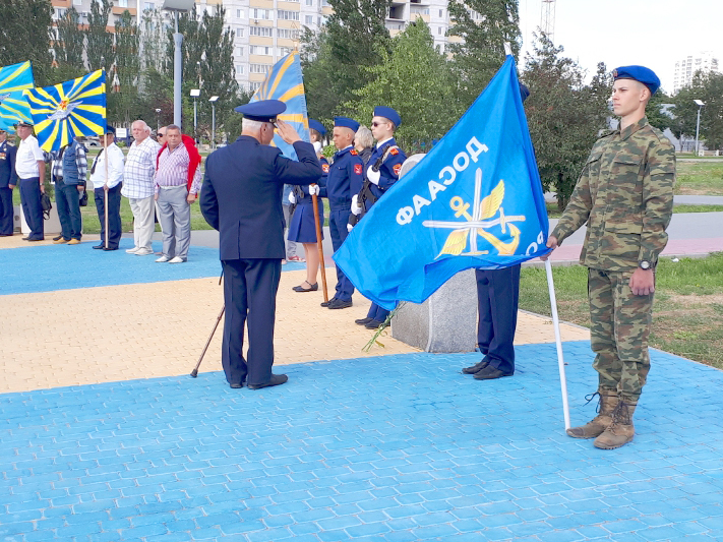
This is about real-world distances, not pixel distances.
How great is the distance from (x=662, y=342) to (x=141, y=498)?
5.57 metres

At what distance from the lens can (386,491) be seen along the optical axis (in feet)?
15.0

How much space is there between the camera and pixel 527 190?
5548 millimetres

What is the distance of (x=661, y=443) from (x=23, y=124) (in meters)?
14.1

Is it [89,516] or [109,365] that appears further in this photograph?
[109,365]

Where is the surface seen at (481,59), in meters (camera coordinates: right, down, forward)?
(5.49, -9.67, 39.38)

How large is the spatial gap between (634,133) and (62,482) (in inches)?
150

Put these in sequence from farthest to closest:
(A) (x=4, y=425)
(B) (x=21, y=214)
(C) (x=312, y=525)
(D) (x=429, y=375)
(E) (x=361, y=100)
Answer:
(E) (x=361, y=100), (B) (x=21, y=214), (D) (x=429, y=375), (A) (x=4, y=425), (C) (x=312, y=525)

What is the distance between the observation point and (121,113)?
76.3 m

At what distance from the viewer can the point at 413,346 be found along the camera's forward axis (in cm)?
821

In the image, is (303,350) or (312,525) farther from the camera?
(303,350)

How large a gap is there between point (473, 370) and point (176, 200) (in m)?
7.60

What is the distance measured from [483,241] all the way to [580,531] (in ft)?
6.78

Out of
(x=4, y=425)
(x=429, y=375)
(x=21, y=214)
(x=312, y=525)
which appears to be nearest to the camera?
(x=312, y=525)

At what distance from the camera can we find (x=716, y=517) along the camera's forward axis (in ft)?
14.0

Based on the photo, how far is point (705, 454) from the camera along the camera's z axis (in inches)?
203

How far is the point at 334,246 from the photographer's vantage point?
10.3m

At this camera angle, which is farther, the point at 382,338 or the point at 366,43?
the point at 366,43

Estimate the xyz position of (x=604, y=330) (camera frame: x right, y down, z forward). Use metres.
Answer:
(1.51, 0.37, 5.36)

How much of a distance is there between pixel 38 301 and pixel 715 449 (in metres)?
8.00

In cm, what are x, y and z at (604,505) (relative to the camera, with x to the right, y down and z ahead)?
(124, 120, 439)

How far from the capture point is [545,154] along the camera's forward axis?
2120 cm

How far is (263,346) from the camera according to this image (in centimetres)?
666
